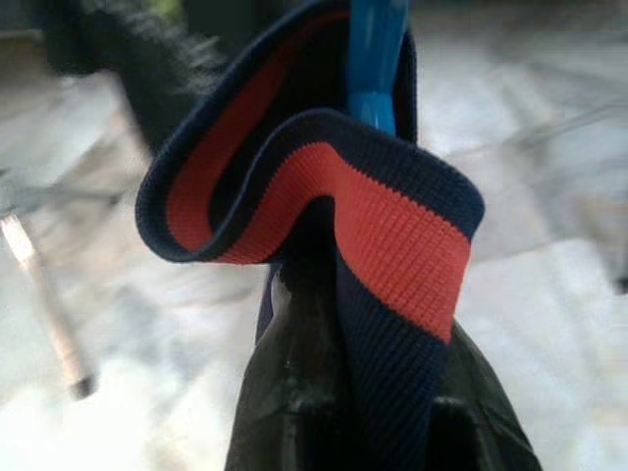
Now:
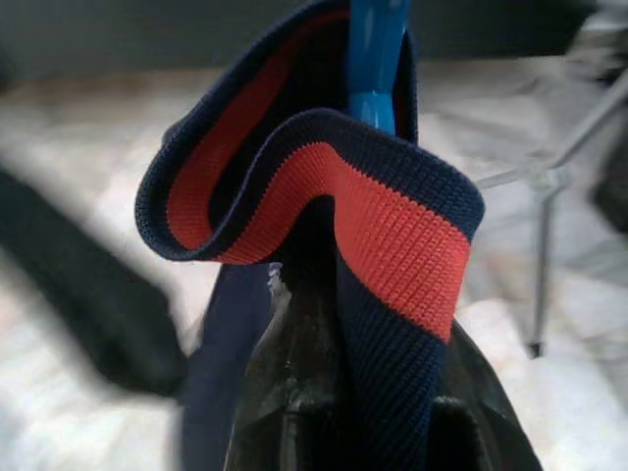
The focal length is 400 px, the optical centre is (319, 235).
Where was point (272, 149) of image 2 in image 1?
on the gripper
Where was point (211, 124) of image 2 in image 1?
on the gripper
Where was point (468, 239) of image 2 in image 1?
on the gripper
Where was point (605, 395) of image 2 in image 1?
out of view
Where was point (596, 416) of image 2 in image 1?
out of view
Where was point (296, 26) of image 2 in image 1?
on the gripper
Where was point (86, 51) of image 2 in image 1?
out of view
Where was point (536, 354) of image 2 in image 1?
[624, 290]
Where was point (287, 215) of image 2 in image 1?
on the gripper
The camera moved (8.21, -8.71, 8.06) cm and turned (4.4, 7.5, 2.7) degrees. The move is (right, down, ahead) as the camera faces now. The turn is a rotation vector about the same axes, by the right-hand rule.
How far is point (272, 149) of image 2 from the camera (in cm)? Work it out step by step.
Same point in image 1: it moves with the camera, so can't triangulate
Depth ≈ 7.1 cm
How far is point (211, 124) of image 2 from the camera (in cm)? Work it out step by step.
Same point in image 1: it moves with the camera, so can't triangulate
Depth ≈ 7.9 cm
